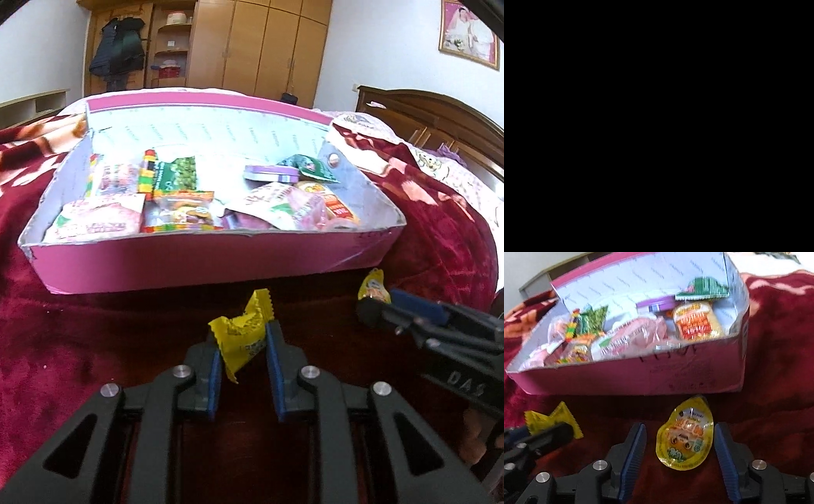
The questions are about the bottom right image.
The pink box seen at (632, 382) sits 0.153 m from the camera.
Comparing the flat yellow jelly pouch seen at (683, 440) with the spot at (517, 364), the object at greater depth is the spot at (517, 364).
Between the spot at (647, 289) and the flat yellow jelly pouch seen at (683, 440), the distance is 0.221 m.
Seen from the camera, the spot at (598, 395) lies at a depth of 0.196 m.
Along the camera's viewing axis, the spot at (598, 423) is 0.180 m out.
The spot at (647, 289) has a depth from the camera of 0.264 m.
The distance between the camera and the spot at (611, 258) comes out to 0.232 m.
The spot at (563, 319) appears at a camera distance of 0.245 m.
